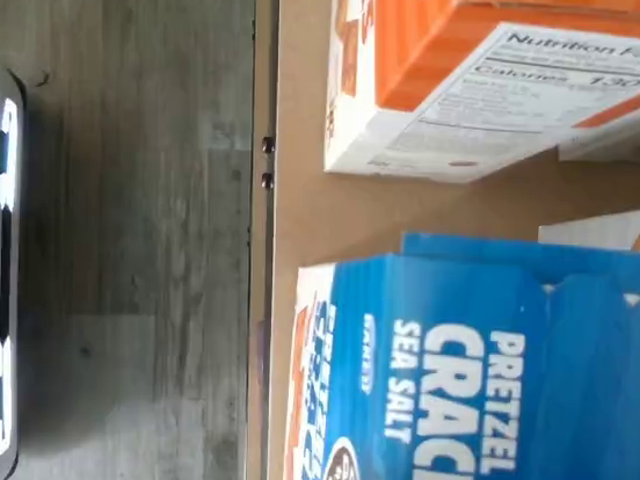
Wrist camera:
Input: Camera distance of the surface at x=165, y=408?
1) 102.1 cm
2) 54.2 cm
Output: 1
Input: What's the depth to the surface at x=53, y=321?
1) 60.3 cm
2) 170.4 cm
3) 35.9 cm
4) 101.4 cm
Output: 4
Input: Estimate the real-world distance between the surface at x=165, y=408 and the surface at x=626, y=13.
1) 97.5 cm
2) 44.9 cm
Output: 1
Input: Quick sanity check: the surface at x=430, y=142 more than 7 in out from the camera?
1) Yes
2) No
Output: 1
